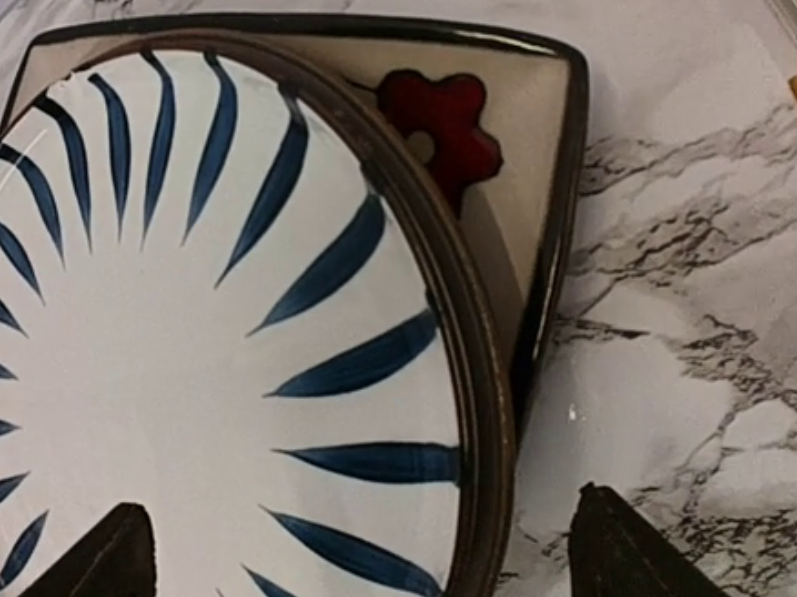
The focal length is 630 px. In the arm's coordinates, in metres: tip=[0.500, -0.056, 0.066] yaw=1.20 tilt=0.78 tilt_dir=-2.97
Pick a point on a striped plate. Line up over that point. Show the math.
Striped plate: at (210, 319)
Going straight down, the gripper lands at: (410, 504)
Error right in the picture ≈ -0.052 m
Error up in the picture ≈ 0.038 m
Picture right, in the arm's axes = (cos(yaw), sin(yaw)) = (cos(1.20), sin(1.20)) = (0.362, 0.932)
Picture up, in the arm's axes = (-sin(yaw), cos(yaw)) = (-0.932, 0.362)
Move = error right × picture right + error up × picture up = -0.052 × (0.362, 0.932) + 0.038 × (-0.932, 0.362) = (-0.054, -0.035) m
Goal = tip + move = (0.500, -0.056) + (-0.054, -0.035) = (0.446, -0.091) m
Distance to move = √((-0.054)² + (-0.035)²) = 0.064 m
Lined up to begin with (within 0.02 m)? 0.064 ≥ 0.02, so no
